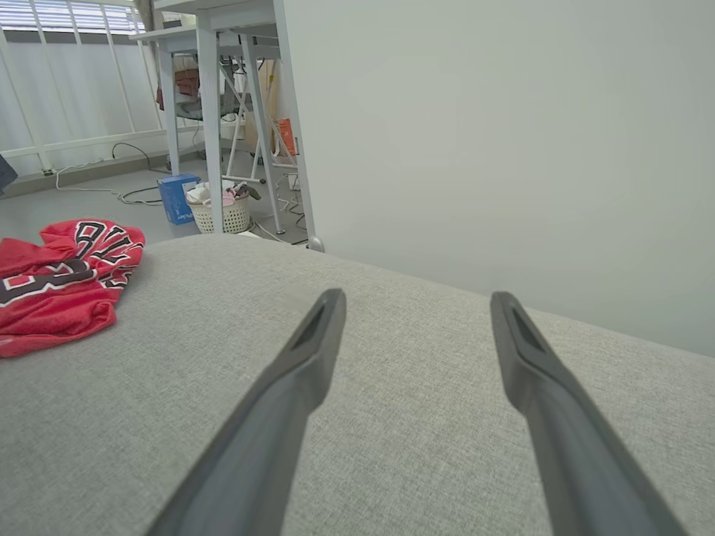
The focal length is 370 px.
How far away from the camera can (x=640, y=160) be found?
37.9cm

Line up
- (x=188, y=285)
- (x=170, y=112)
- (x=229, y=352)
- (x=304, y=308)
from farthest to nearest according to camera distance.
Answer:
1. (x=170, y=112)
2. (x=188, y=285)
3. (x=304, y=308)
4. (x=229, y=352)

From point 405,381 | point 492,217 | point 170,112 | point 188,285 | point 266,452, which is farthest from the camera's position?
point 170,112

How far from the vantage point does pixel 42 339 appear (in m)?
0.321

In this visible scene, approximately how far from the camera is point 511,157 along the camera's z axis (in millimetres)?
479

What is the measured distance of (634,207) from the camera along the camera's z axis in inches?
15.82

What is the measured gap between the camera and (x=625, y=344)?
0.926 ft

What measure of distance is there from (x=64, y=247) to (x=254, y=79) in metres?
1.188

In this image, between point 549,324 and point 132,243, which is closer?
point 549,324

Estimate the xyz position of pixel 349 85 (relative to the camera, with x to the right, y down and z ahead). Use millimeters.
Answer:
(-12, -305, 614)

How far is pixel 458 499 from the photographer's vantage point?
0.173 meters

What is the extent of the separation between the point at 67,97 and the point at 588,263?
313.5 cm

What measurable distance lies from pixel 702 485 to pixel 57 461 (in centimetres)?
35.5

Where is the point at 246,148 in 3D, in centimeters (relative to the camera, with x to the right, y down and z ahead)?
(-83.6, -90.9, 288.4)

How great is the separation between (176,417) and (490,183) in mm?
465

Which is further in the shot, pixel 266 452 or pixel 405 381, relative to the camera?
pixel 405 381

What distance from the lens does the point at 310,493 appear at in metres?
0.186

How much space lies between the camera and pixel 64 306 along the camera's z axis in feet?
1.108

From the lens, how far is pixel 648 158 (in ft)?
1.227

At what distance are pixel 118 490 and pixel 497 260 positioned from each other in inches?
20.08

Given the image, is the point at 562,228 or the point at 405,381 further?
the point at 562,228

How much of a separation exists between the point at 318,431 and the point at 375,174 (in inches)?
20.15

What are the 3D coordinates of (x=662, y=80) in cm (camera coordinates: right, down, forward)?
(32.1, -20.0, 33.9)
